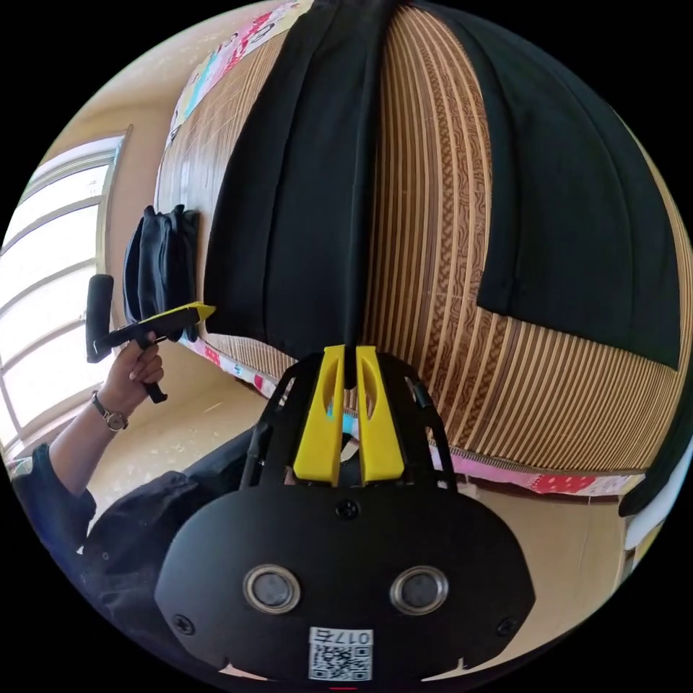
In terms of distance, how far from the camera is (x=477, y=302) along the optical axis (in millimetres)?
145

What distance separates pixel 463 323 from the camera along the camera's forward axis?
0.160m

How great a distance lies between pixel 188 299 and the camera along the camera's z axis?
41.5 centimetres

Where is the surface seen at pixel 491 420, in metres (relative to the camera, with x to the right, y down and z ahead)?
(0.146, 0.070, 0.167)

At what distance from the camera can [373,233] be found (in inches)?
6.88

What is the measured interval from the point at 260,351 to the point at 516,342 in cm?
33.8

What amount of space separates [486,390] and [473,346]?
0.150 ft

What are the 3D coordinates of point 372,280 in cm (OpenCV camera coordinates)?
(2.5, -7.0, 19.1)

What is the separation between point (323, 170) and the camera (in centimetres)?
16.7

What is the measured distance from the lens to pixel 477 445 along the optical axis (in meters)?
0.181

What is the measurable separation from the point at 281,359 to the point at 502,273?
0.287m

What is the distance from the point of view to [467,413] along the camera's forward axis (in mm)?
180

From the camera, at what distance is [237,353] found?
1.158 feet

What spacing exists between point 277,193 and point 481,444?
0.383 m

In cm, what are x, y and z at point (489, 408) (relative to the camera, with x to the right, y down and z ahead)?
(14.0, 5.6, 16.6)

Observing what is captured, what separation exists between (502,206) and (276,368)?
33.4cm

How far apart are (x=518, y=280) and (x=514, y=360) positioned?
2.75 inches

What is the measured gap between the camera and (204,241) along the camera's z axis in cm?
34.3
